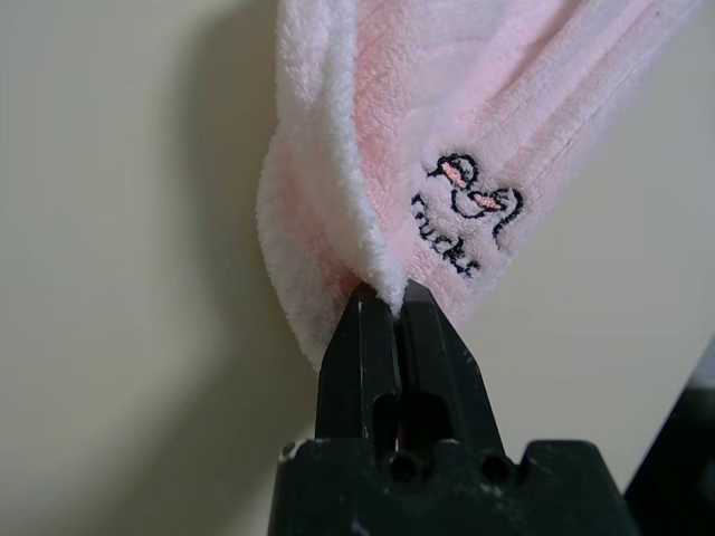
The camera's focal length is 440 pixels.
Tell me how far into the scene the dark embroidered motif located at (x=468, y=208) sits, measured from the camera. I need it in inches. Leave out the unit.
5.6
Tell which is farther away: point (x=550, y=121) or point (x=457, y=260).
point (x=550, y=121)
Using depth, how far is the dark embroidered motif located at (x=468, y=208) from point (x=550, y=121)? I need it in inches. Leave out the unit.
2.1
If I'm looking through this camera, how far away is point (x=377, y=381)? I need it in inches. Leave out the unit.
3.4
